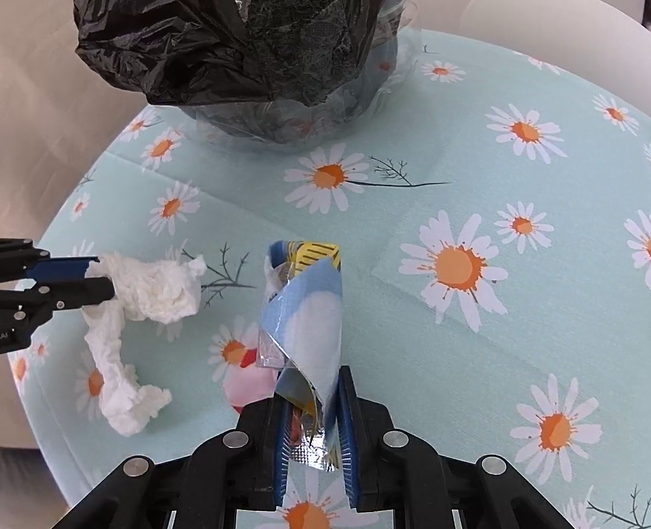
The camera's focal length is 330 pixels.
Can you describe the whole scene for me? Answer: A black gripper holds a crumpled, shiny wrapper over a table with a light blue, daisy-patterned cover. Another gripper at the left edge is at a crumpled white tissue. A clear container with a black plastic bag over it stands at the far side of the table.
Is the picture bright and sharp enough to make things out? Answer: Yes, the scene is evenly lit and the main objects are reasonably clear.
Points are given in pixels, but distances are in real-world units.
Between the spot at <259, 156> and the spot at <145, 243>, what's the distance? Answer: 11.6 centimetres
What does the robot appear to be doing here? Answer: It seems to be clearing trash off a table, perhaps to put it in the container with the black bag.
